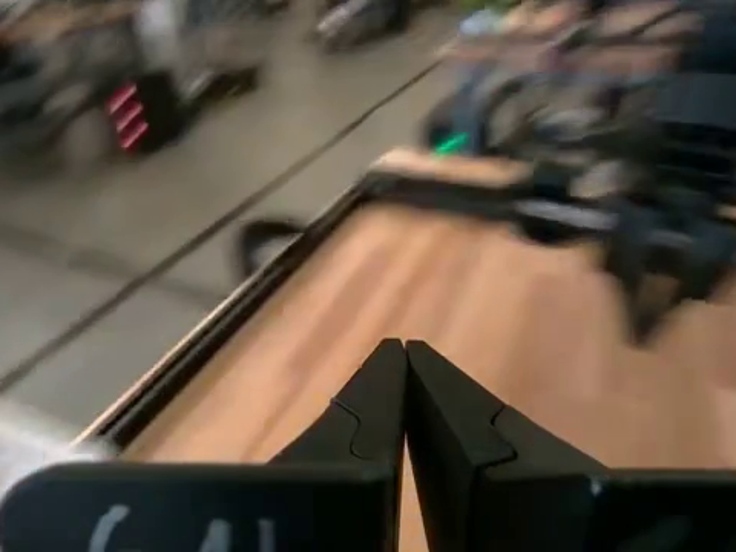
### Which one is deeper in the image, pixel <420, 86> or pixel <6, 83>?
Pixel <420, 86>

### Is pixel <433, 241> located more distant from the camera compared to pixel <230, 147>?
Nope

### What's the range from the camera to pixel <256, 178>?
About 2.9 m

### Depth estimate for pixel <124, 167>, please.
About 3.1 m

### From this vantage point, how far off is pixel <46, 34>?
About 3.1 m

